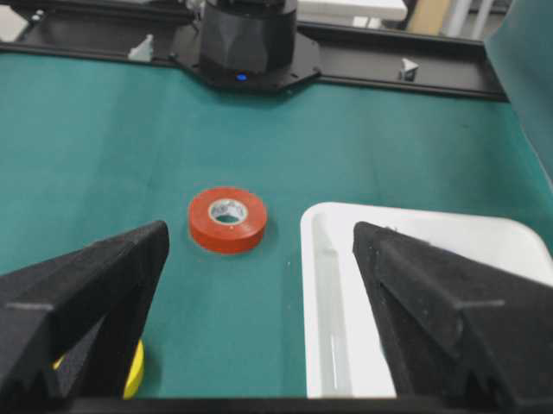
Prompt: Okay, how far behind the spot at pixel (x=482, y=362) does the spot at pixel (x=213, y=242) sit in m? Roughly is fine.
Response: Just about 0.41 m.

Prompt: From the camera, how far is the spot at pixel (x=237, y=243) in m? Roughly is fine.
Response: Estimated at 0.49 m.

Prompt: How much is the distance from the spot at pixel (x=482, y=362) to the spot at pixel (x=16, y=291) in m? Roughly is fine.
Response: It's about 0.08 m.

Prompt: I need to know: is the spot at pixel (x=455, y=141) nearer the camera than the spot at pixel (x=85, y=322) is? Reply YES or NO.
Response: NO

